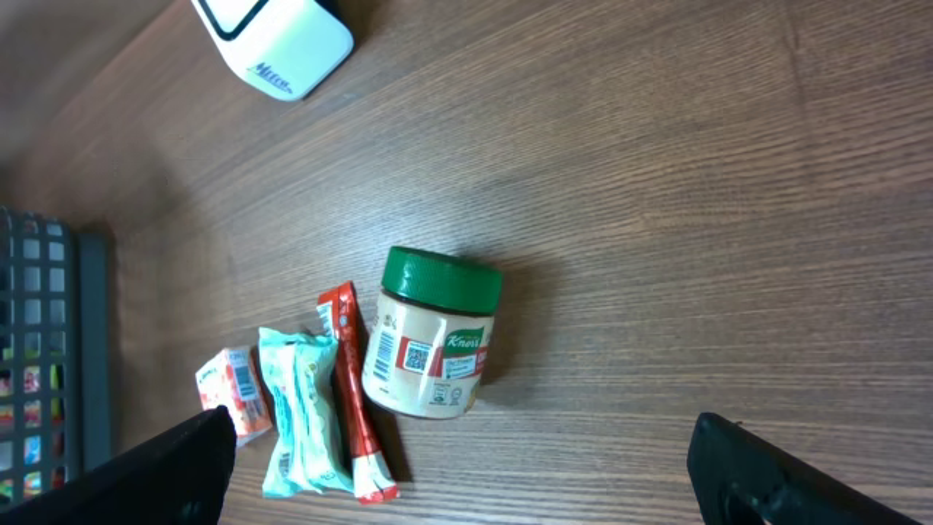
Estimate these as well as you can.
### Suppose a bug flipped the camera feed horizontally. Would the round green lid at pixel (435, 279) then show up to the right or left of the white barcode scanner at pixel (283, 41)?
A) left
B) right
A

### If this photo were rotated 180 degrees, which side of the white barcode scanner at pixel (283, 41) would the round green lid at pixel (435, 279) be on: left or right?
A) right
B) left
B

